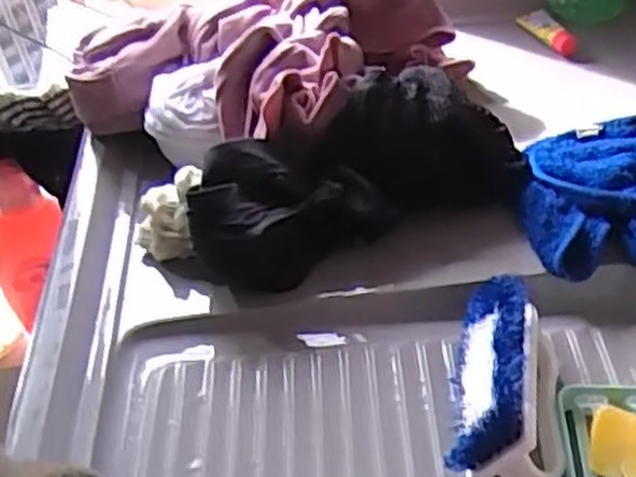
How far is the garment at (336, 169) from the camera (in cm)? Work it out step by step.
Endpoints: (193, 250), (503, 124)
True span ≈ 28.0 cm
Span in pixels = √((503 - 193)² + (250 - 124)²) = 335 px
Focal length ≈ 840 px
Depth = focal length · true span / span in pixels = 840 · 28.0 / 335 = 70.2 cm
